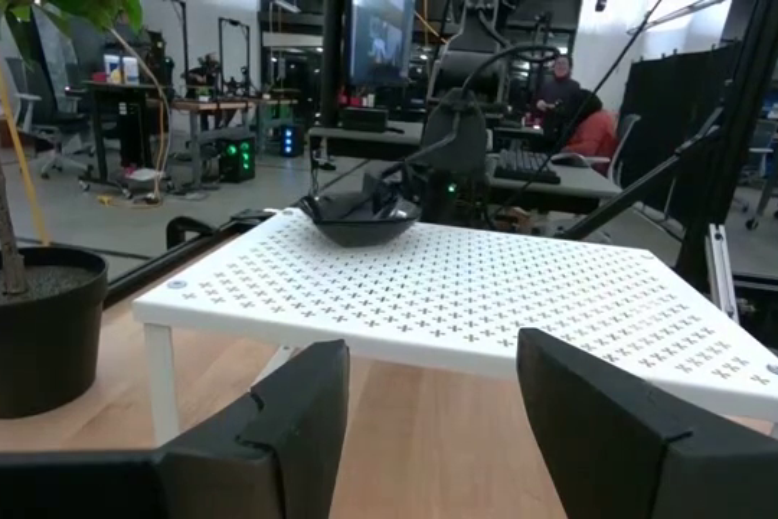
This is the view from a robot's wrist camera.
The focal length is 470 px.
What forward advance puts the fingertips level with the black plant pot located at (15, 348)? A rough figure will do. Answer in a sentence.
Only counting the approach direction, the black plant pot located at (15, 348) is forward of the fingertip plane by 18 cm.

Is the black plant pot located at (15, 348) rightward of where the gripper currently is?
nope

